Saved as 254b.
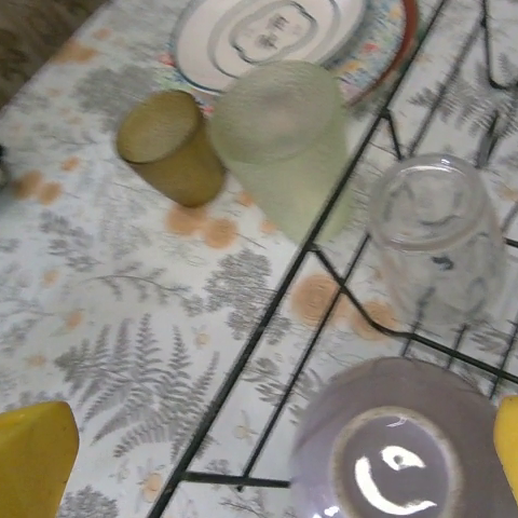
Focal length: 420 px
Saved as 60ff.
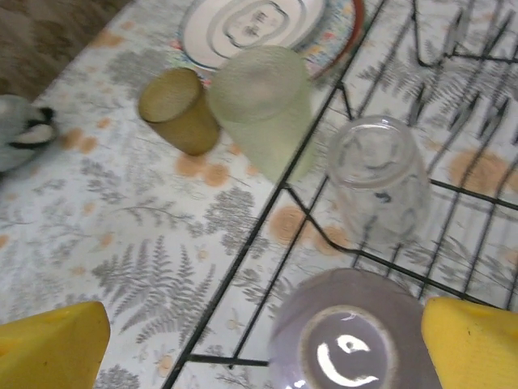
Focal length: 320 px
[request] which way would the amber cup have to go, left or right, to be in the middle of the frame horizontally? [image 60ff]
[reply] right
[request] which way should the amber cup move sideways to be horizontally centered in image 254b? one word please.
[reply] right
